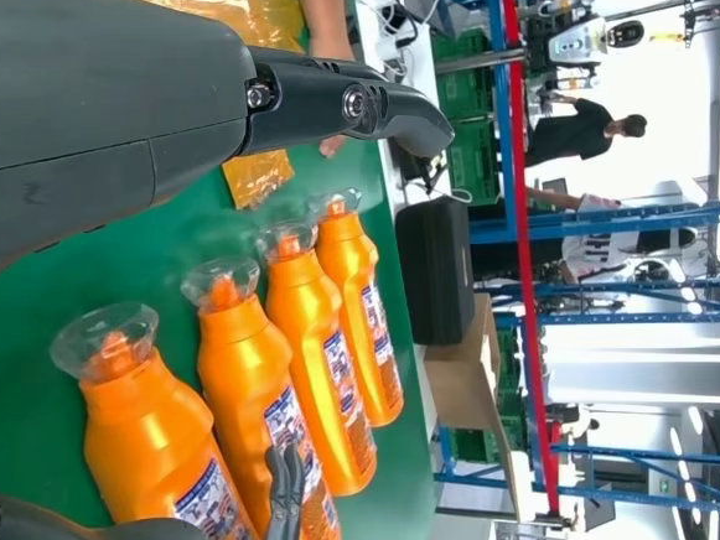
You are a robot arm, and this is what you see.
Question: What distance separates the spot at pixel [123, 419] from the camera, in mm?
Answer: It's roughly 296 millimetres from the lens.

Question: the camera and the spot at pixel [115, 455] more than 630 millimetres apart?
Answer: Nope.

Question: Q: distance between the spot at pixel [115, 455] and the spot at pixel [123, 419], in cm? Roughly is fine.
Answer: They're about 2 centimetres apart.

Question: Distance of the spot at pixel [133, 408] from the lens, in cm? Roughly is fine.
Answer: The spot at pixel [133, 408] sits about 30 centimetres away.

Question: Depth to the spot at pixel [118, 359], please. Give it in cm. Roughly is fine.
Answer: Depth: 29 centimetres.

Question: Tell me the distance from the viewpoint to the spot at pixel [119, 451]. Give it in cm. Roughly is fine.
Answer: It's 30 centimetres away.

